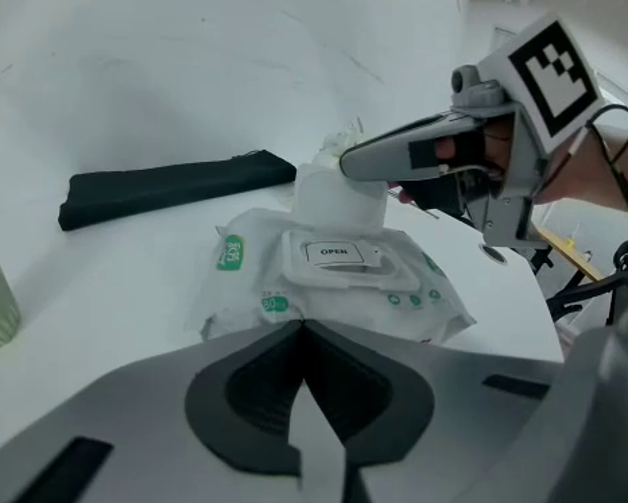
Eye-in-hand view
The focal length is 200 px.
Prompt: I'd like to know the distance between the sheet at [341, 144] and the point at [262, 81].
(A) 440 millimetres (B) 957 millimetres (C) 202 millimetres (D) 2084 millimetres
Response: (C) 202 millimetres

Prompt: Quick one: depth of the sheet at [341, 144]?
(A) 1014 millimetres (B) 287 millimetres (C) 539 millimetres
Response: (B) 287 millimetres

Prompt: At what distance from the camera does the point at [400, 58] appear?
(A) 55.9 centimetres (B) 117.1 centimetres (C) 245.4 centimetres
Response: (A) 55.9 centimetres

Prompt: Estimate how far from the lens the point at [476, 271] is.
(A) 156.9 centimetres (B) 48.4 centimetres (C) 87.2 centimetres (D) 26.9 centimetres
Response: (D) 26.9 centimetres

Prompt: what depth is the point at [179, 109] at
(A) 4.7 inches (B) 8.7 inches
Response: (B) 8.7 inches

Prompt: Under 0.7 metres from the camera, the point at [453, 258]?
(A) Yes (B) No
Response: (A) Yes

